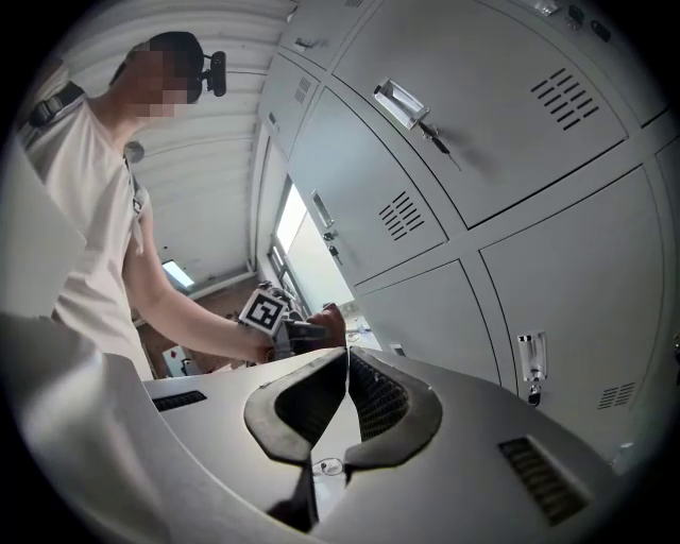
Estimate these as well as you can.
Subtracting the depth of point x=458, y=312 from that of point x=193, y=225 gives sixty-seven inches.
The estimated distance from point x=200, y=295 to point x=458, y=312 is one hundred ninety-six inches.
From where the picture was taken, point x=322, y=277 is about seventy-seven inches away.
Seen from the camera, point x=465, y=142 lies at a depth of five inches.
